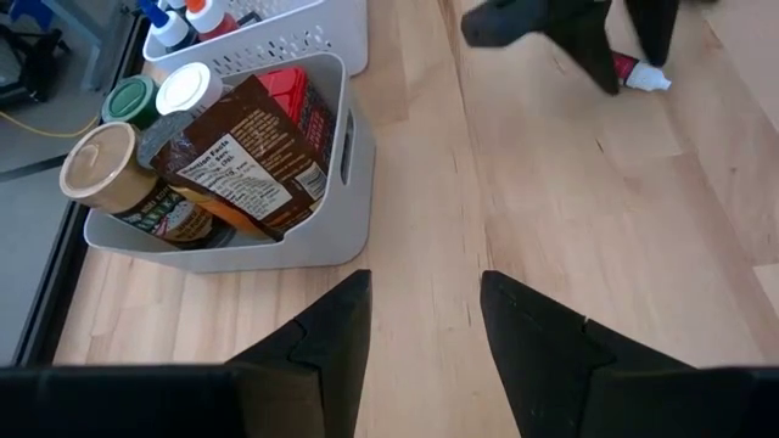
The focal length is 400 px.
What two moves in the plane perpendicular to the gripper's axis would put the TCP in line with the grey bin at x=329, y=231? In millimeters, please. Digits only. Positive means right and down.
(-50, 34)
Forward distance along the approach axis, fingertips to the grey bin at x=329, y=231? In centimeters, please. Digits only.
13.3
